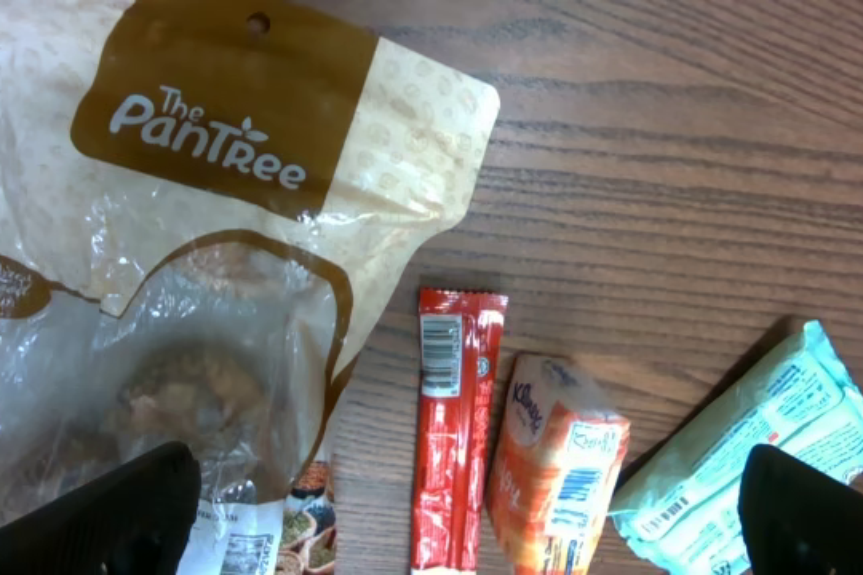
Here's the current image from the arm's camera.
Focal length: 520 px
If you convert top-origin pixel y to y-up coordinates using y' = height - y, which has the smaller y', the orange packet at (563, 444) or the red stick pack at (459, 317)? the orange packet
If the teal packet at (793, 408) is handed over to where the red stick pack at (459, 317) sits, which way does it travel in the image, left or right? left
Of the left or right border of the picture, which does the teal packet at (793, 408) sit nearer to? right
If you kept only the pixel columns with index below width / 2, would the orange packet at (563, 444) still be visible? no
